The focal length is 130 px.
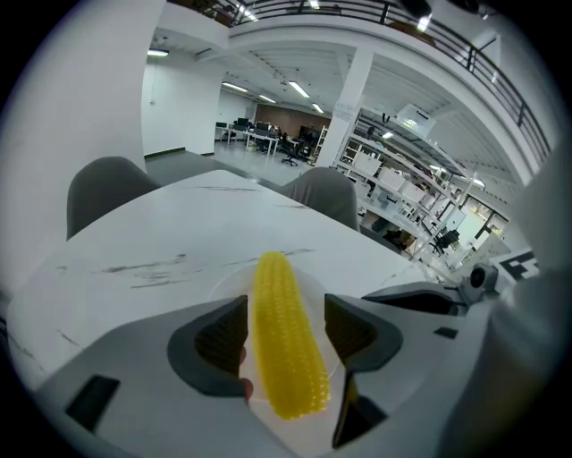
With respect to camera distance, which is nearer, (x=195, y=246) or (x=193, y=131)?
(x=195, y=246)

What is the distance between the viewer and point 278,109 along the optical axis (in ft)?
15.698

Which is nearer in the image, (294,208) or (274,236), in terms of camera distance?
(274,236)

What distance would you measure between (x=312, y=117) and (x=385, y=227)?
535.9 cm

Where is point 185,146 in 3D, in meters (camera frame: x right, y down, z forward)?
(-2.719, -2.258, 2.784)

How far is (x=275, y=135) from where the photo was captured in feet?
15.125

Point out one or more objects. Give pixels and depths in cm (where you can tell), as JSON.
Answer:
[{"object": "cob", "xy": [284, 344]}, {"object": "plate", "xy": [235, 284], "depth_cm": 15.3}]

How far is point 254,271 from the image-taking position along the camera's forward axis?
17.3 centimetres

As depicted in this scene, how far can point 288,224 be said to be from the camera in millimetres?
271

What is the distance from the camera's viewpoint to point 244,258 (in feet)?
0.609

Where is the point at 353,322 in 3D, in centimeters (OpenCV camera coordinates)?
(3.8, 5.3, 6.4)

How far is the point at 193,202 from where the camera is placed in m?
0.241

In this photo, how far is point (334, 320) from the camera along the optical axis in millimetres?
76

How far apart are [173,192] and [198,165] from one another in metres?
2.956

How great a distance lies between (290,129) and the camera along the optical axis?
5195 millimetres

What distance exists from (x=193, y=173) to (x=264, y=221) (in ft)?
8.731

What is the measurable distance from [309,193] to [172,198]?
588 millimetres

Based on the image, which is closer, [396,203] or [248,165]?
[396,203]
